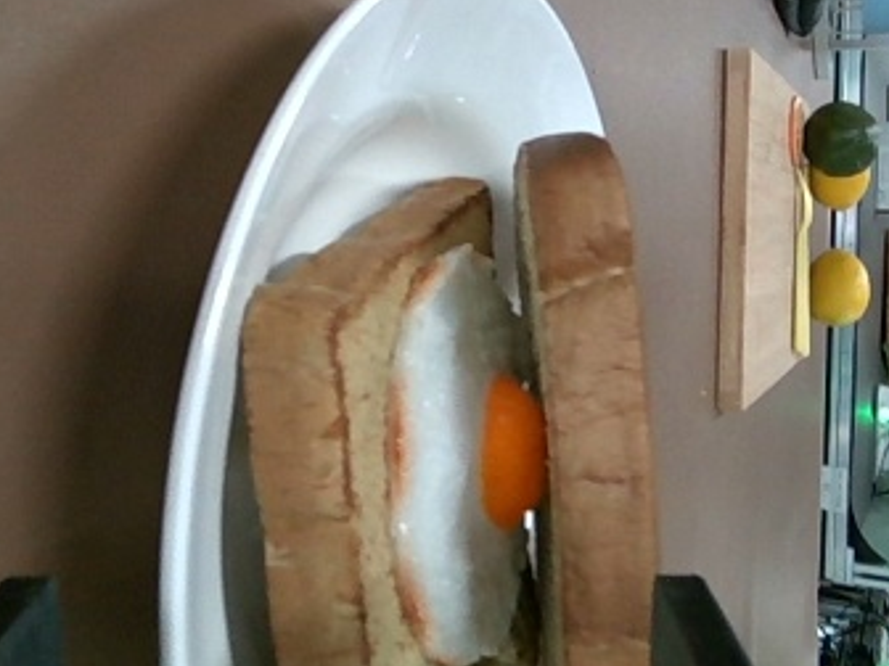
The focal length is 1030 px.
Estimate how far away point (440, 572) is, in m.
0.20
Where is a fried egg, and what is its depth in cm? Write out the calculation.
Location: (511, 453)
Opposite edges: (466, 247), (466, 664)
Apparent size = 664 - 247 = 417 px
Real size ≈ 9.0 cm
Distance = focal length · real size / apparent size = 1030 · 9.0 / 417 = 22.2 cm
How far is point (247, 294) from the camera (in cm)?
17.0
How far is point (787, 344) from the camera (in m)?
0.86
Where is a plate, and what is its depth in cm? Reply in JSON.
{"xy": [361, 96], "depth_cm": 21.1}
